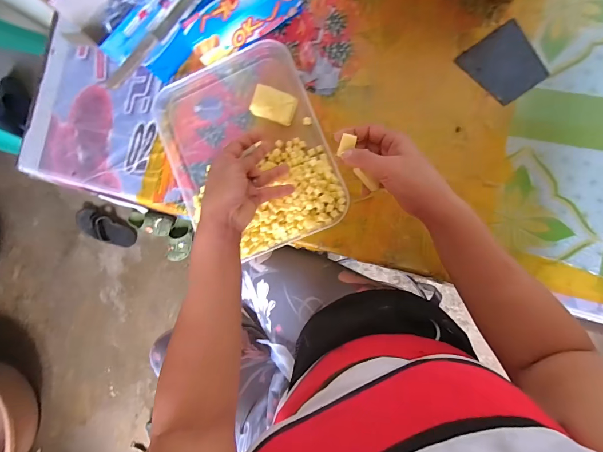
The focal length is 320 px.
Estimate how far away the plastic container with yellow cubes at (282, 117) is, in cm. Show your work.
Opposite edges: (210, 65), (285, 245)
Actual size ≈ 30.3 cm
Size in the image = sqrt((285 - 210)^2 + (245 - 65)^2) = 195 px
Depth = focal length * actual size / size in the image = 320 * 30.3 / 195 = 49.7 cm
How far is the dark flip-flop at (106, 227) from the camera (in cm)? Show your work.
Opposite edges: (76, 213), (135, 242)
Actual size ≈ 27.8 cm
Size in the image = sqrt((135 - 76)^2 + (242 - 213)^2) = 66 px
Depth = focal length * actual size / size in the image = 320 * 27.8 / 66 = 134.8 cm
